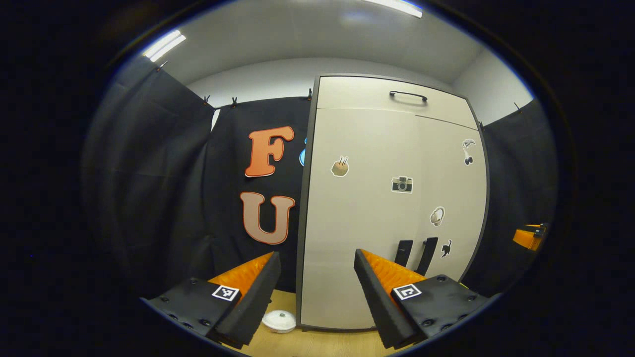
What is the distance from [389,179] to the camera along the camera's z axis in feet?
1.133

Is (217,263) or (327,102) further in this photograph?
(217,263)

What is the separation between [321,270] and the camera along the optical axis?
1.083 ft

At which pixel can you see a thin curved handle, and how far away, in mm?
(408, 95), 385 mm

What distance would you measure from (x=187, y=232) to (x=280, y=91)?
1.191 m

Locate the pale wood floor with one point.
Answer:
(317, 344)

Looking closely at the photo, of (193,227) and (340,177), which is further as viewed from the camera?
(193,227)

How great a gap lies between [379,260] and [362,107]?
412 millimetres

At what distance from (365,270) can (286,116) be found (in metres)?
0.972

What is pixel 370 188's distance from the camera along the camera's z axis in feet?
1.135

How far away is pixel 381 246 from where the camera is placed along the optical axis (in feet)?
1.068

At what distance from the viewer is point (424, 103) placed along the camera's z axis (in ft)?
1.244

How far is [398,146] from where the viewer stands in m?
0.354

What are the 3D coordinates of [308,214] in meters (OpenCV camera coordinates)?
(-0.021, 0.085, 0.349)

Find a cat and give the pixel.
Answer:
(446,248)

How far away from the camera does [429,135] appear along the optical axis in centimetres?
35.2

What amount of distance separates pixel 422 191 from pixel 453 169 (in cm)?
14.6

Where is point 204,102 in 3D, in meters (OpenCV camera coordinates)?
(-0.749, -0.585, 0.719)

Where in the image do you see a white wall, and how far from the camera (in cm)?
(268, 82), 97.8 cm

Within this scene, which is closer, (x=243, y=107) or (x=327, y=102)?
(x=327, y=102)

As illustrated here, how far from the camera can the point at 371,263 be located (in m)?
0.111
